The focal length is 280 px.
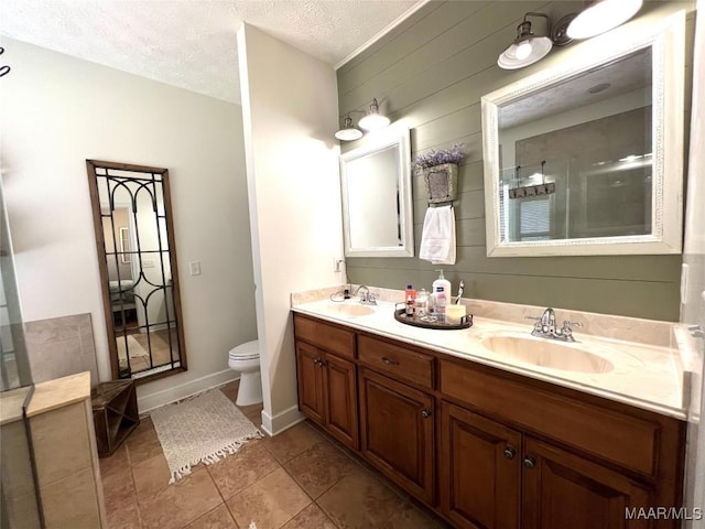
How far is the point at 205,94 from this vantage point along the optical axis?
253cm

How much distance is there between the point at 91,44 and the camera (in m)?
1.85

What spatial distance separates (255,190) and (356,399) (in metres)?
1.42

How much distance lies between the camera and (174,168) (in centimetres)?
239

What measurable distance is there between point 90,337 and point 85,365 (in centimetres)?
19

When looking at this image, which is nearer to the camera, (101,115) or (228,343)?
(101,115)

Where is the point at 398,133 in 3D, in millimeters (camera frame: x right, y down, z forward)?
(302, -863, 1866)

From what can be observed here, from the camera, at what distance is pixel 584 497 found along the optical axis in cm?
86

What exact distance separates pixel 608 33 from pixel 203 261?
9.56 feet

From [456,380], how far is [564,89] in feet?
4.36

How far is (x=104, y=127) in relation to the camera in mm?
2080

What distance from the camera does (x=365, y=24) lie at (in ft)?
5.93

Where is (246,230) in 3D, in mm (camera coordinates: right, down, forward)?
(-1063, -336, 2824)

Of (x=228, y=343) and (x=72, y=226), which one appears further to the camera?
(x=228, y=343)

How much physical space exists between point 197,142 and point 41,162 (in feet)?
3.35

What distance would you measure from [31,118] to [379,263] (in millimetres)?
2465

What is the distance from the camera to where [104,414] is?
178 centimetres

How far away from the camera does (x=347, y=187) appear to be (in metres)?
2.24

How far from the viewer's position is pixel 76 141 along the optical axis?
197 centimetres

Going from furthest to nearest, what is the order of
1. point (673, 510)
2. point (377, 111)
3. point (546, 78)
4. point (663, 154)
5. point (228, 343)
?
point (228, 343)
point (377, 111)
point (546, 78)
point (663, 154)
point (673, 510)

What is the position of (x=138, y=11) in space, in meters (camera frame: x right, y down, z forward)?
(-1.21, -1.42, 1.59)

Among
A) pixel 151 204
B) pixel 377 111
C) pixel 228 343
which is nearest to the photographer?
pixel 377 111

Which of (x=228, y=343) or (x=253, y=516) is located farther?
(x=228, y=343)
